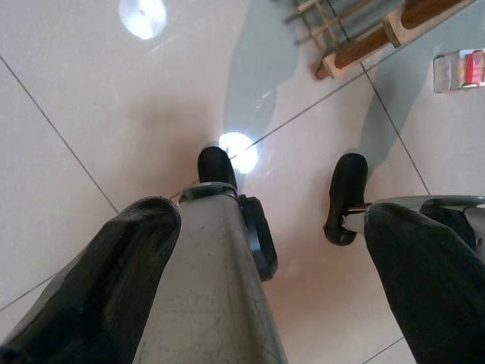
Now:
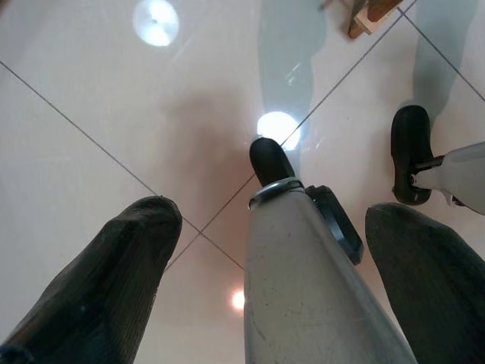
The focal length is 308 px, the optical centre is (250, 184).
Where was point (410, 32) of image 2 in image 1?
[367, 89]
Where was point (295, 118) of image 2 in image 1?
[250, 136]
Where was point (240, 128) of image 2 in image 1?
[197, 135]
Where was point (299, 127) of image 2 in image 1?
[252, 146]
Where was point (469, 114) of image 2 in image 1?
[401, 174]
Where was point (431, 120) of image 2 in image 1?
[369, 171]
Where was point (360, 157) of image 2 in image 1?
[302, 189]
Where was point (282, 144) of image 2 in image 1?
[232, 158]
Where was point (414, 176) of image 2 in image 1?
[344, 217]
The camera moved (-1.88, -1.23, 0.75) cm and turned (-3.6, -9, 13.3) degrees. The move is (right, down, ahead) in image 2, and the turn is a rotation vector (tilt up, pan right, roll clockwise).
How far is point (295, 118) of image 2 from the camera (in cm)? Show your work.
Same point in image 1: (250, 136)
Lens distortion: small
Corrected for the turn = (250, 136) rotated by (3.6, 9, -13.3) degrees = (285, 111)
Shift in x = 285 - 295 = -10 px
Pixels from centre = 285 - 250 = 35 px
Depth = (focal length * move right - pixels from centre * move ahead) / shift = (308 * (-1.88) - 35 * 0.75) / (-10) = (-579.04 - 26.25) / (-10) = -605.29 / (-10) = 60.5 cm
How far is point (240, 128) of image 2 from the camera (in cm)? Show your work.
Same point in image 1: (197, 135)
Lens distortion: small
Corrected for the turn = (197, 135) rotated by (3.6, 9, -13.3) degrees = (233, 124)
Shift in x = 233 - 240 = -7 px, too small to triangulate
Estimated depth: about 62.2 cm
